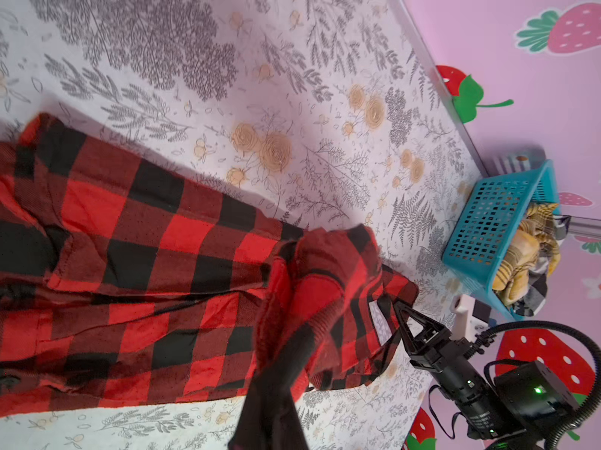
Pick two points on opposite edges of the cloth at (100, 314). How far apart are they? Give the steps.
Physical span: about 22.3 cm
Opposite edges: (73, 408), (145, 160)
Span in the image = sqrt((145 - 73)^2 + (408 - 160)^2) = 258 px
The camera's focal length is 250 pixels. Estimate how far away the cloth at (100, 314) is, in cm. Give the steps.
Depth = focal length * physical span / span in the image = 250 * 22.3 / 258 = 21.6 cm
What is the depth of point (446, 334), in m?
0.38
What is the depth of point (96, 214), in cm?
20.6
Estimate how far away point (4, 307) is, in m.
0.20
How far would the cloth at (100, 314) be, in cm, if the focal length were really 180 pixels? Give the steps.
Depth = focal length * physical span / span in the image = 180 * 22.3 / 258 = 15.6 cm
